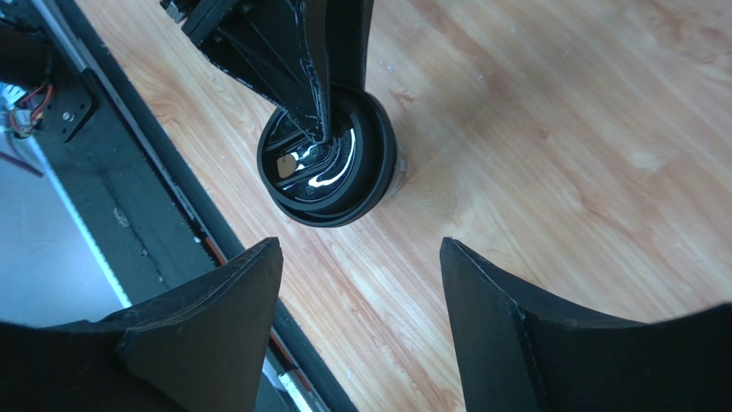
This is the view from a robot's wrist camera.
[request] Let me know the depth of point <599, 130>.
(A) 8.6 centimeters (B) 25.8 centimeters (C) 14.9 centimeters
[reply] (B) 25.8 centimeters
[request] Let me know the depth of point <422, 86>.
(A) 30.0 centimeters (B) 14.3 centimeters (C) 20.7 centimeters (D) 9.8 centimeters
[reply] (A) 30.0 centimeters
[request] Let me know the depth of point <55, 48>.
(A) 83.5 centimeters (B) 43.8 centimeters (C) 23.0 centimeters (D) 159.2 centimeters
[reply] (B) 43.8 centimeters
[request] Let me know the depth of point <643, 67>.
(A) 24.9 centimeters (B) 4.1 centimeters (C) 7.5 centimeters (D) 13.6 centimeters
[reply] (A) 24.9 centimeters
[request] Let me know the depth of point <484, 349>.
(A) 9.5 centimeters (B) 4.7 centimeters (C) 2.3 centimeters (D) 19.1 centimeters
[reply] (A) 9.5 centimeters
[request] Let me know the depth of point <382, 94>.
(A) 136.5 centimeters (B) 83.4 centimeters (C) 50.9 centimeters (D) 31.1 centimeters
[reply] (D) 31.1 centimeters
